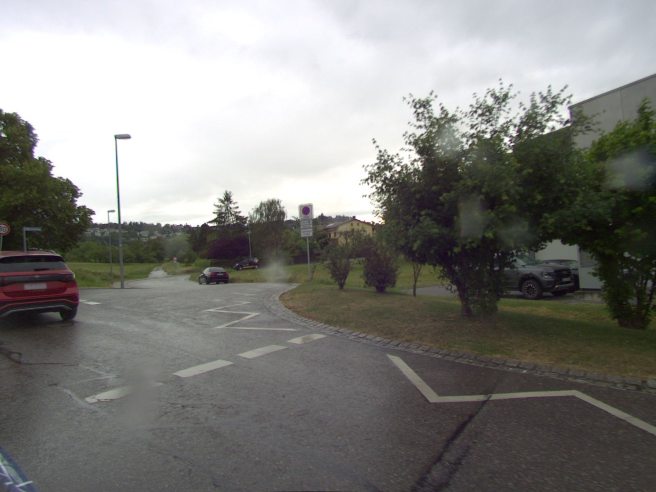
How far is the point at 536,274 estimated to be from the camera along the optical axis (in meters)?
6.74

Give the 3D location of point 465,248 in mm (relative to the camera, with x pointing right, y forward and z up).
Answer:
(2393, 7196, -48)

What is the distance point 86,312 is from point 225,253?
60859 millimetres

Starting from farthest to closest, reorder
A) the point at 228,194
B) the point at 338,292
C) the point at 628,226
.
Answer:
the point at 228,194, the point at 338,292, the point at 628,226

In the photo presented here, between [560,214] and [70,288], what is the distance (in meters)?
8.63

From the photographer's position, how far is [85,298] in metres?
8.00

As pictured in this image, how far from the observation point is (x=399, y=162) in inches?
265

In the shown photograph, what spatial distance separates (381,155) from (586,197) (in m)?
3.12

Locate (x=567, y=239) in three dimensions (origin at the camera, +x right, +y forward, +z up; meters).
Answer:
(4.20, 7.32, 0.11)

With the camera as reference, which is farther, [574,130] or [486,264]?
[486,264]

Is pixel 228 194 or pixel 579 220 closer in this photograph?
pixel 579 220

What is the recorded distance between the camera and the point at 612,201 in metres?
6.91

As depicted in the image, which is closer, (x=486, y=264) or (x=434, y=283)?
(x=486, y=264)

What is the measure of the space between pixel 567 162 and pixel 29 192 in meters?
24.6

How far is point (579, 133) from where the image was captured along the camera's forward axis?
226 inches

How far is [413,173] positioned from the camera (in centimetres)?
677

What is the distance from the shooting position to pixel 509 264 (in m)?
6.87

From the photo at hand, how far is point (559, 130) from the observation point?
19.5 feet

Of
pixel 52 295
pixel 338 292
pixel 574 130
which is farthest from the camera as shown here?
pixel 338 292

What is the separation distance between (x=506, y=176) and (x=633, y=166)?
2548 millimetres

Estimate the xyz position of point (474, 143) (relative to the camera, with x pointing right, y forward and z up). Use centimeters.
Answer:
(241, 679, 163)

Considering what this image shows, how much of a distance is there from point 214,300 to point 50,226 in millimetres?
16188

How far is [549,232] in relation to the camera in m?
6.39
